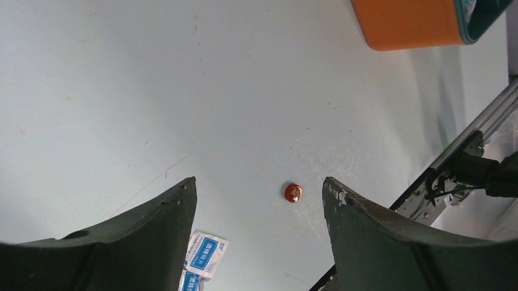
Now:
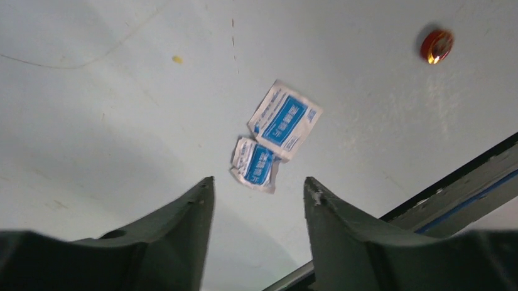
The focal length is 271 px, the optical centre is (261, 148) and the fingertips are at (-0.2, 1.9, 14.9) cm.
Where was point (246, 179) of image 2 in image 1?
out of view
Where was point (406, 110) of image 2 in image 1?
[287, 229]
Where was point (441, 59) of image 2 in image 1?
[297, 199]
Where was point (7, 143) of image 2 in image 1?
out of view
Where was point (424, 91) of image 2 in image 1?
[296, 217]
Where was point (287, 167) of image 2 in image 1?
[210, 284]
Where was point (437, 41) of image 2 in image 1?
[292, 191]
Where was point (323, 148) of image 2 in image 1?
[234, 265]
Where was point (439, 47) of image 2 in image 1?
[294, 194]
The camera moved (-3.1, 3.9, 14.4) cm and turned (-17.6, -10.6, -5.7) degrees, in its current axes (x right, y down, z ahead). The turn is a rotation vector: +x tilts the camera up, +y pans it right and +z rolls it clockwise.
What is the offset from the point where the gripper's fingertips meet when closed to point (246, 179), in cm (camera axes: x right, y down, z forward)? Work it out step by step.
In image 1: out of view, so can't triangulate
Estimated depth ≈ 23.4 cm
Right of the camera = (x - centre x) · depth / focal length = (246 - 261) · 23.4 / 271 = -1.3 cm
Down from the camera = (y - centre y) · depth / focal length = (179 - 148) · 23.4 / 271 = 2.7 cm
Offset = (right, down, depth) - fingertips = (-1.3, 2.7, 23.4) - (-0.2, 1.9, 14.9) = (-1.1, 0.8, 8.5) cm
Between the fingers? no
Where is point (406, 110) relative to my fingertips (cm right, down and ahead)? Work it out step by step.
In image 1: (287, 229)
Lens distortion: small
Without the rotation = (287, 229) rotated by (17.6, 10.6, 5.7) degrees = (333, 149)
Disparity in x = 333 - 406 = -73 px
Pixels from centre = 333 - 261 = 72 px
Depth = (focal length · move right - pixels from centre · move ahead) / disparity = (271 · (-3.1) - 72 · 14.4) / (-73) = (-840.1 - 1036.8) / (-73) = -1876.9 / (-73) = 25.7 cm
Right of the camera = (x - centre x) · depth / focal length = (406 - 261) · 25.7 / 271 = 13.8 cm
Down from the camera = (y - centre y) · depth / focal length = (110 - 148) · 25.7 / 271 = -3.6 cm
Offset = (right, down, depth) - fingertips = (13.8, -3.6, 25.7) - (-0.2, 1.9, 14.9) = (14.0, -5.5, 10.8) cm
Between the fingers? no
